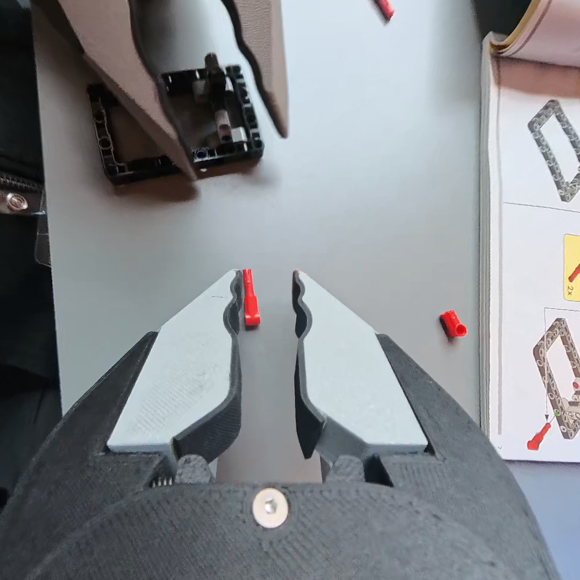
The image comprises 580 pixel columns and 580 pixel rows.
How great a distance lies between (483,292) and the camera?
0.195 metres

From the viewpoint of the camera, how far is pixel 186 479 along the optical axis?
0.176ft

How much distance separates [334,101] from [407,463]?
0.669ft

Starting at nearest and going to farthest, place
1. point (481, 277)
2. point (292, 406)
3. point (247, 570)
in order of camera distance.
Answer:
point (247, 570) → point (292, 406) → point (481, 277)

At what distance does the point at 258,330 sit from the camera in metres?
0.167

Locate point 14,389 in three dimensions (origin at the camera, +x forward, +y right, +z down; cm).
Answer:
(21.0, -21.3, 7.7)

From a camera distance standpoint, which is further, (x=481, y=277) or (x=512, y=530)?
(x=481, y=277)

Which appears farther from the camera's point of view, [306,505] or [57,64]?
[57,64]

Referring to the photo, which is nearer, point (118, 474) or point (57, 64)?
point (118, 474)

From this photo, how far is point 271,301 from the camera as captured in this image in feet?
0.561

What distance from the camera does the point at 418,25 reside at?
21.5cm

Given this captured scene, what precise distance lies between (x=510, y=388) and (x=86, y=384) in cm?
23.9

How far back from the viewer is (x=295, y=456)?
16.1 cm

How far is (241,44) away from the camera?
5.28 inches

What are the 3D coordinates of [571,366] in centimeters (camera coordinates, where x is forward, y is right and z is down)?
(19.5, 17.0, 4.8)

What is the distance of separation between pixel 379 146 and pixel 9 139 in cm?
22.5

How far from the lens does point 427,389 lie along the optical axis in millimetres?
78

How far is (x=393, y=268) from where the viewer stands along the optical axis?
0.188 metres

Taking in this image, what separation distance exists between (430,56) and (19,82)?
0.271 meters

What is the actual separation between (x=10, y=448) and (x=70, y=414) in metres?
0.256

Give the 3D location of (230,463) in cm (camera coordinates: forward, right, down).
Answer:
(15.4, -3.3, 9.4)

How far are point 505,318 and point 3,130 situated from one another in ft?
1.056

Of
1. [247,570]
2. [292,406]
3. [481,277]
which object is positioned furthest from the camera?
[481,277]
